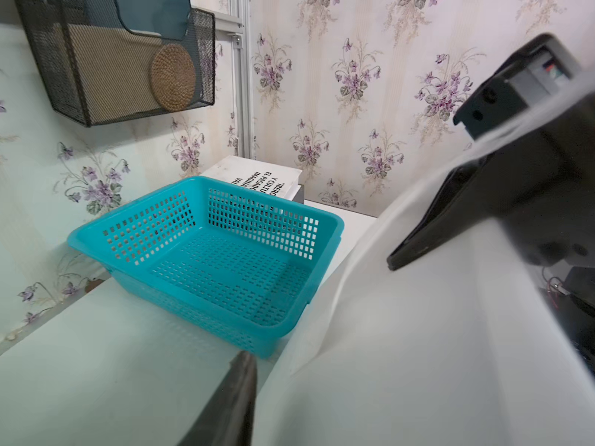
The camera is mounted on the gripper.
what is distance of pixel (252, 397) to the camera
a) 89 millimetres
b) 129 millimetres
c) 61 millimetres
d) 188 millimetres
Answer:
a)
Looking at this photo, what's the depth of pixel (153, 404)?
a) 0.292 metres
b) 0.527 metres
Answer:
a)
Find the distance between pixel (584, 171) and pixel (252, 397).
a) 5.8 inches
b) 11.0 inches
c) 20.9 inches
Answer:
a)
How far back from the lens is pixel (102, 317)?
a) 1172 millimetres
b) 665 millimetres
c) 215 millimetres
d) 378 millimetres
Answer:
d)
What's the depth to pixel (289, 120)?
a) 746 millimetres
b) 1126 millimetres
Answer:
a)
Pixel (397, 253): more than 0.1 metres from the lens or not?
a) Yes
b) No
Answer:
a)
